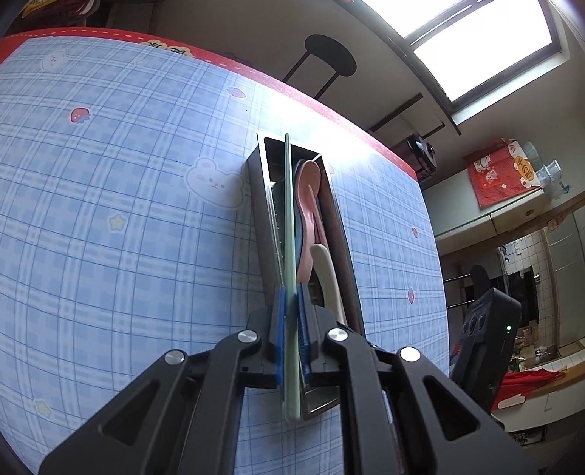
Query: How far do you reckon the pink spoon seen at (308, 203) is from the black stool seen at (328, 57)? (Unit: inches)
Result: About 33.6 inches
Query: How far do you reckon the long metal utensil box seen at (259, 203) is from the white spoon seen at (328, 271)? (Unit: inches)
Result: About 3.8 inches
Query: How far do you reckon the table seen at (99, 218) is from the pale green chopstick seen at (288, 218)? (Unit: inches)
Result: About 6.4 inches
Query: How far do you reckon the surface at (201, 170) is from the surface at (169, 62)? (Unit: inches)
Result: About 8.3 inches
Query: How far do you reckon the surface at (215, 227) is from the surface at (446, 93)? (Unit: inches)
Result: About 69.6 inches
